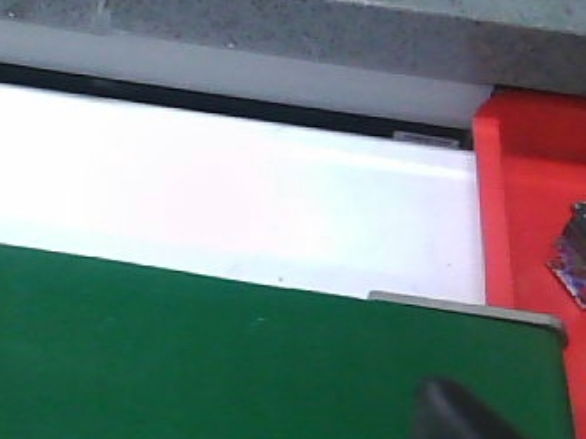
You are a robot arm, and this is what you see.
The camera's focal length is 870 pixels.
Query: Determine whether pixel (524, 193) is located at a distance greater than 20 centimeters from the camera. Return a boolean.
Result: true
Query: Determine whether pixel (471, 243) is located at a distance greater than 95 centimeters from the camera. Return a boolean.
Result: false
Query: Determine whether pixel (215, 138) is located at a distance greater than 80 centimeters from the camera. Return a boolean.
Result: false
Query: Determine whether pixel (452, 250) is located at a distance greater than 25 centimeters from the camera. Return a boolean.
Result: true
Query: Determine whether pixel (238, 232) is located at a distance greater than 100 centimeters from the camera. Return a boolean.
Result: false
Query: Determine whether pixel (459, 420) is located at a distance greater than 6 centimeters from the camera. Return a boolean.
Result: true
